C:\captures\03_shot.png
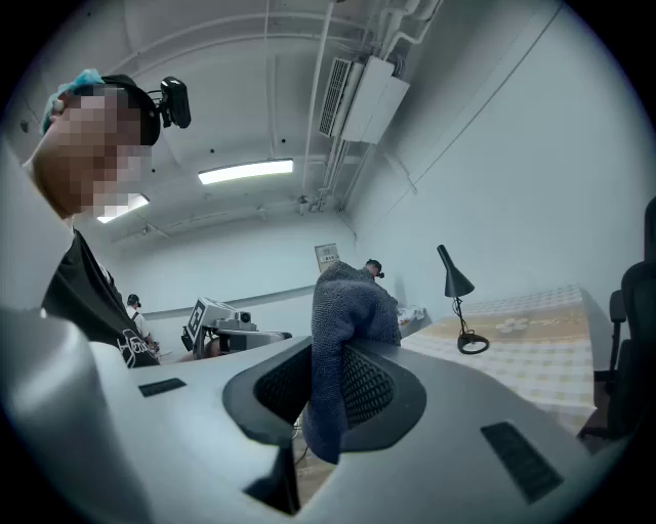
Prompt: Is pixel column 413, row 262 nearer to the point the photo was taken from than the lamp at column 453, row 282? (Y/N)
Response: N

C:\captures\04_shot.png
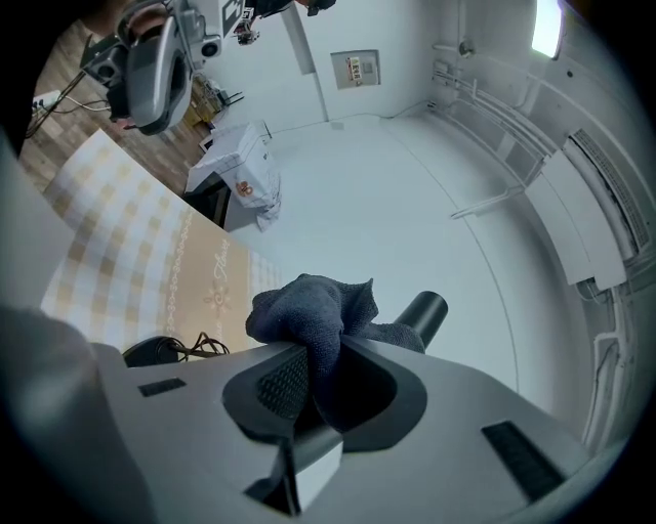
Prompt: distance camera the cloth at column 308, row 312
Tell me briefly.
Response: Somewhere near 0.3 ft.

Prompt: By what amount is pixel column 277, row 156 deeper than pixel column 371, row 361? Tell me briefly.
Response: 5.2 ft, approximately.

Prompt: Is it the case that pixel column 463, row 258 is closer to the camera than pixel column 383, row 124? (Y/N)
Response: Y

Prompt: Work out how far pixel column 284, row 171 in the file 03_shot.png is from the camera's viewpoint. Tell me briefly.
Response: I'd say 5.9 ft.

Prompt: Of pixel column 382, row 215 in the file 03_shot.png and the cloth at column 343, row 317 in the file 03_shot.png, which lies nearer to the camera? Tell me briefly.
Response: The cloth at column 343, row 317 in the file 03_shot.png is nearer.

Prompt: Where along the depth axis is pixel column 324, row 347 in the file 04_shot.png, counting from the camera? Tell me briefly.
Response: Estimated at 0.3 ft.

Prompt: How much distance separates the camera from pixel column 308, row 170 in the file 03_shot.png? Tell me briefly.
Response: I'd say 7.7 ft.

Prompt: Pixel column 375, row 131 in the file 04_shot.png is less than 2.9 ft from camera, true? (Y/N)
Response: N

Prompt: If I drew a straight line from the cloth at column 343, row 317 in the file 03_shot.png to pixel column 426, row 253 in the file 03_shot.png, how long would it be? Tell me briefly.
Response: I get 6.1 ft.

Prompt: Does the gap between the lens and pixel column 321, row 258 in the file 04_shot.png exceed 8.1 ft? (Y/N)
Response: N

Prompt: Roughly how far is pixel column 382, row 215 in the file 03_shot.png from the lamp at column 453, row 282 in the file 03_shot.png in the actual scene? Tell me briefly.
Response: Estimated: 6.0 ft.

